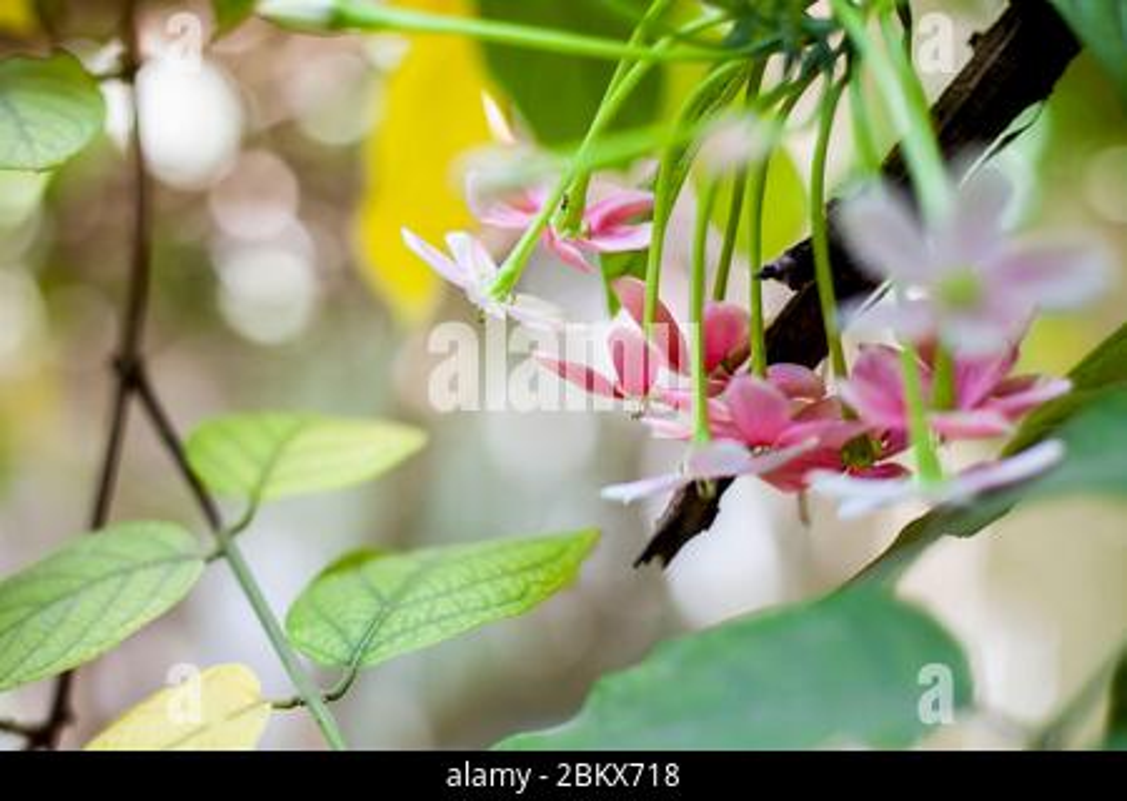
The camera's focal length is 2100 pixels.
Q: Compute the depth of the yellow leaf @ (x=194, y=717) in camera coordinates. Report lengths in millimeters. Just the number.
A: 401
Q: Q: distance between the green leaf @ (x=777, y=684) and the surface at (x=261, y=454), in millimeters? Just the number.
A: 256
Q: Which has more distance from the camera: the green leaf @ (x=777, y=684) or the slender green tube @ (x=822, y=229)?
A: slender green tube
Q: Between the yellow leaf @ (x=194, y=717) and the slender green tube @ (x=822, y=229), what's the distance, in millimeters? Just the number.
A: 154
Q: What's the distance to the pink flower @ (x=965, y=266) from the camera position, in millimeters? Just the number.
A: 289
Q: Need depth of the surface at (x=261, y=454) from the camera. Report lengths in millimeters. Just the number.
A: 525
